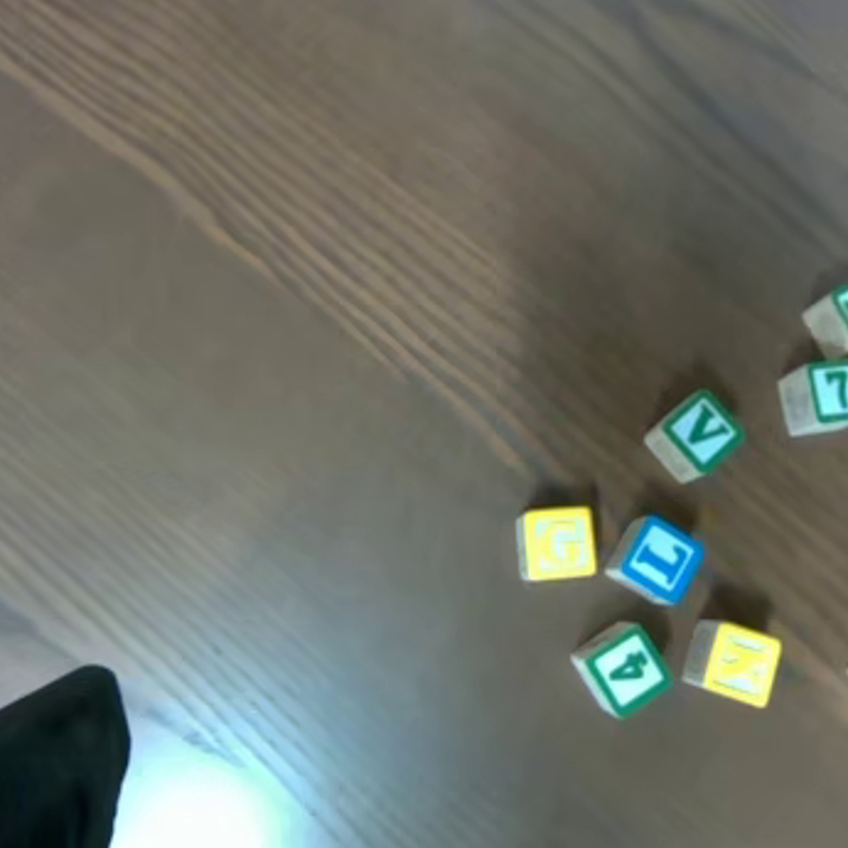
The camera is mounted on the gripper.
Q1. What's the minimum gripper opening that fits around the yellow block at (554, 529)?
A1. 0.033 m.

